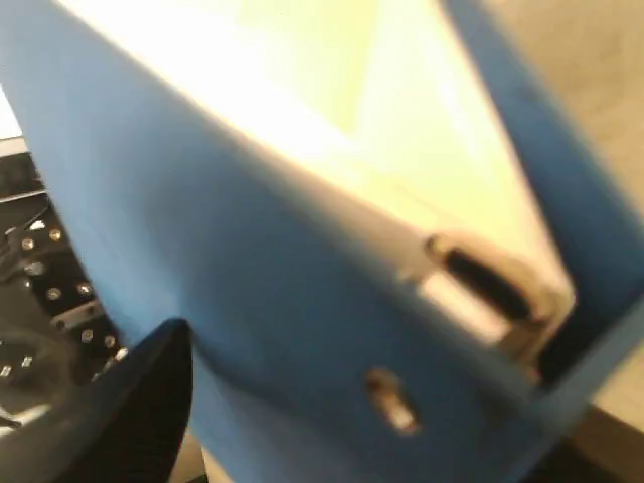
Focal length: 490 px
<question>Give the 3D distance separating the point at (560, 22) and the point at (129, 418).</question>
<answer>Approx. 0.144 metres.</answer>
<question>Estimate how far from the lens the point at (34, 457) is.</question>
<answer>Approx. 0.065 metres.</answer>
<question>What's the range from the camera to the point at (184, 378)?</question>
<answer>Approx. 0.102 metres.</answer>
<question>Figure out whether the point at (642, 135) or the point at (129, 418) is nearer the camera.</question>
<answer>The point at (129, 418).</answer>
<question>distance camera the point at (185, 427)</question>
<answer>Approx. 0.104 metres.</answer>
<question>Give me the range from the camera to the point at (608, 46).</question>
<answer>Approx. 0.124 metres.</answer>
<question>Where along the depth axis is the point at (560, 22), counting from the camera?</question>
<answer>Approx. 0.141 metres.</answer>
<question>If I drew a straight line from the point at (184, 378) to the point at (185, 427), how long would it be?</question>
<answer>Approx. 0.011 metres.</answer>
